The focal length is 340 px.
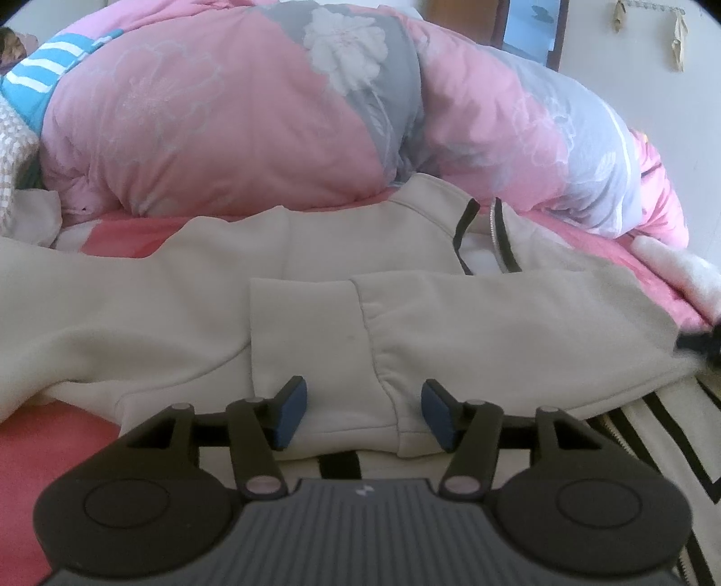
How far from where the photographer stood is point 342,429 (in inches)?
5.29

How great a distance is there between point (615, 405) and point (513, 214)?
0.28 m

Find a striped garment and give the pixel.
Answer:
(654, 428)

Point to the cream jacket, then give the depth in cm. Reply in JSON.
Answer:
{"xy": [189, 311], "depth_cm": 18.3}

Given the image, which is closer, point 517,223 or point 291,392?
point 291,392

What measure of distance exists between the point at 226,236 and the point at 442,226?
0.20 m

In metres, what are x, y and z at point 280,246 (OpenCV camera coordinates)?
(-0.061, -0.047, 0.245)

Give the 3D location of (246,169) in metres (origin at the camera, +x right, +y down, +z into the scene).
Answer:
(-0.108, -0.129, 0.282)

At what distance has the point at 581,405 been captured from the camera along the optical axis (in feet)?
0.52

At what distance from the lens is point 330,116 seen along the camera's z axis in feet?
1.00

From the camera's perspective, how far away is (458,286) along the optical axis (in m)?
0.22

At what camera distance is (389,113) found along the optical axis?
0.35 metres

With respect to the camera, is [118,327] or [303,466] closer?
[303,466]

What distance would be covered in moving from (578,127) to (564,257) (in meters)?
0.22

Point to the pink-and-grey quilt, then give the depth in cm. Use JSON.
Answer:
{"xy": [271, 117], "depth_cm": 27.3}

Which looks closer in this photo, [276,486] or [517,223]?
[276,486]

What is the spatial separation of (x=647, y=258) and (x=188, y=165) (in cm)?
74.3

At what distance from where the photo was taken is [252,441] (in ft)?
0.26

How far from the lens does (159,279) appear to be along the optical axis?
204 mm

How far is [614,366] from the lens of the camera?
179 mm

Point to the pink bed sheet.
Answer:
(41, 437)
